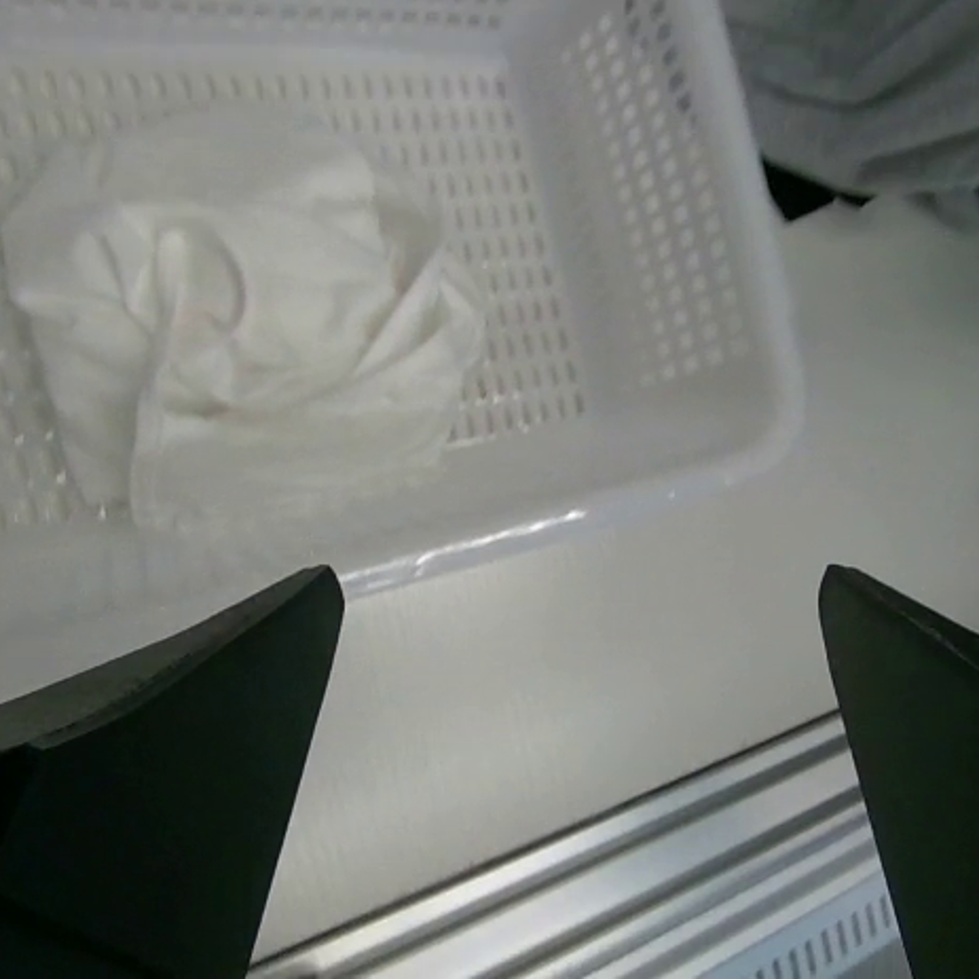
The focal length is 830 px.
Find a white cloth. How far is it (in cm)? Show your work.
Location: (254, 311)
Endpoints: (196, 114), (303, 512)
Span in the image = √((303 − 196)² + (512 − 114)²) = 412 px
Real span ≈ 15.5 cm
Depth = focal length × real span / span in the image = 830 × 15.5 / 412 = 31.2 cm
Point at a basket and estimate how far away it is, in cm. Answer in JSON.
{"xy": [561, 100], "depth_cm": 39.0}
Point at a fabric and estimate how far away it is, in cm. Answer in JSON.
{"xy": [941, 81], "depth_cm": 39.6}
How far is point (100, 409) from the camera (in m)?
0.290
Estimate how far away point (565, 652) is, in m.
0.388
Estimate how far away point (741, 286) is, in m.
0.337
